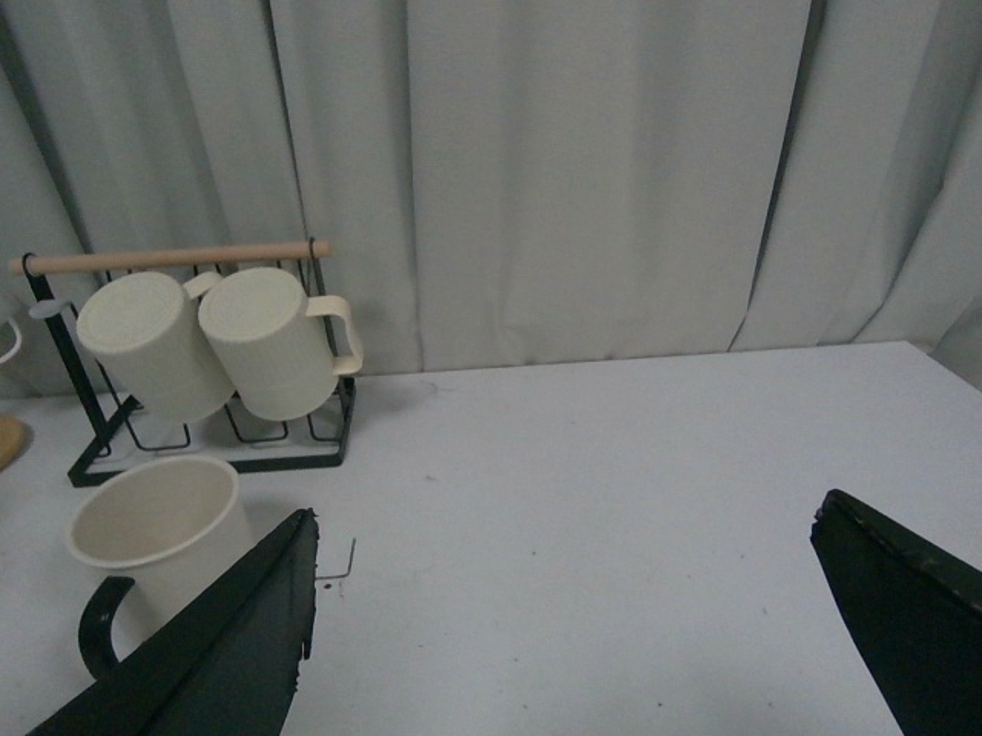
Gripper-to-small glossy white mug at x=164, y=525 alignment offset, please. (in centimetres) Answer in JSON. Positive means left and up.
Answer: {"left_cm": 22.8, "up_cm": -22.1}
Should the hand be moved left or right to match up with the cup at x=261, y=325? Answer in JSON.
Answer: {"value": "left"}
Along the approach direction, how far must the gripper still advance to reach the cup at x=261, y=325? (in centimetres) Answer in JSON.
Answer: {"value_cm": 30.5}
how far is the small glossy white mug at x=164, y=525 in front of gripper along the direction its pointing
(in centimetres) Answer in JSON.
Answer: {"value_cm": 22.5}
